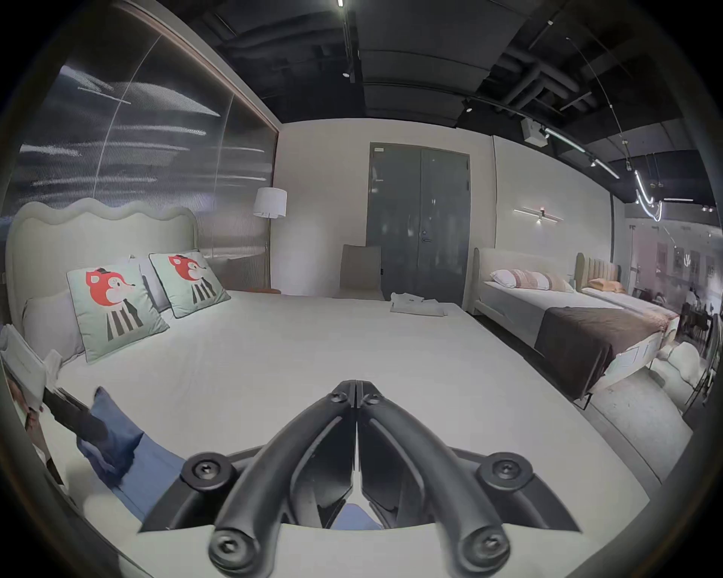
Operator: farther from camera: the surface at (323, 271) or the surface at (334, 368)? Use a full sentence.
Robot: As for the surface at (323, 271) and the surface at (334, 368), the farther away is the surface at (323, 271).
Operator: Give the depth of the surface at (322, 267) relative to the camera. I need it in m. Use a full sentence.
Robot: The estimated depth of the surface at (322, 267) from the camera is 2.9 meters.
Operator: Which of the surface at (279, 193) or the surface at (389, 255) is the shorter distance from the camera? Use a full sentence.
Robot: Of the surface at (279, 193) and the surface at (389, 255), nearest the camera position is the surface at (279, 193).
